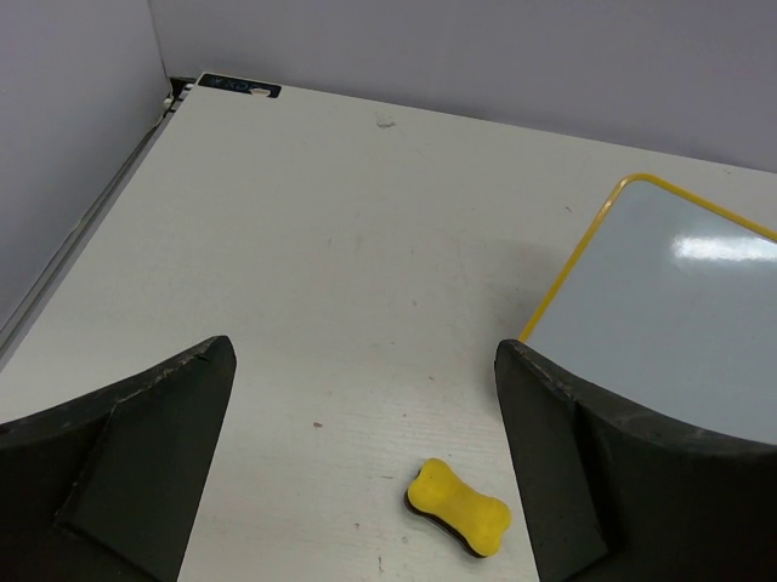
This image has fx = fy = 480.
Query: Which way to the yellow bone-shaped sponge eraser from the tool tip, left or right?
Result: Right
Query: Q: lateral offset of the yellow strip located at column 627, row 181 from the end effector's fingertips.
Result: 20.4 cm to the right
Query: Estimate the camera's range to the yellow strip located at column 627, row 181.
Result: 38.2 cm
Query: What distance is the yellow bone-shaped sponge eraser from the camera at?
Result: 33.3 cm
